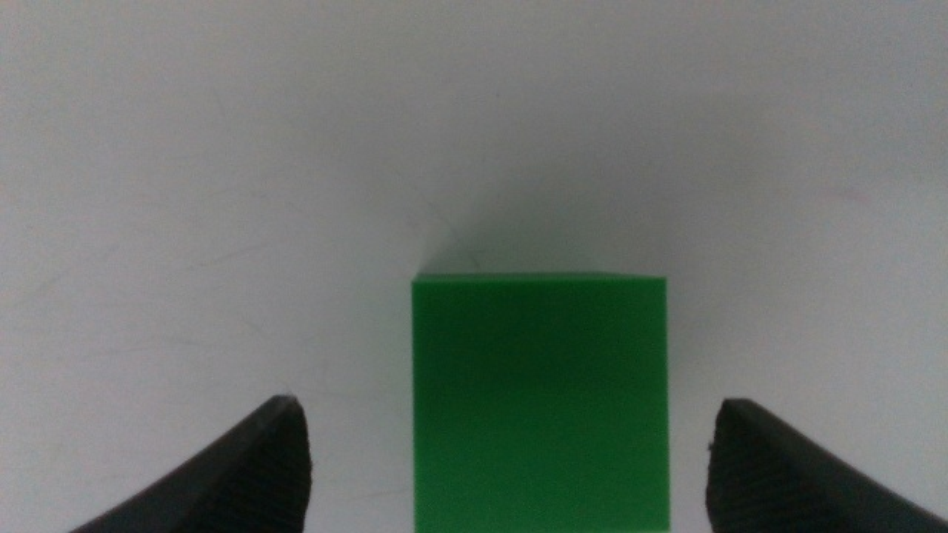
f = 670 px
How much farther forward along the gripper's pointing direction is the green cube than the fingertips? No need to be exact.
Around 1 centimeter
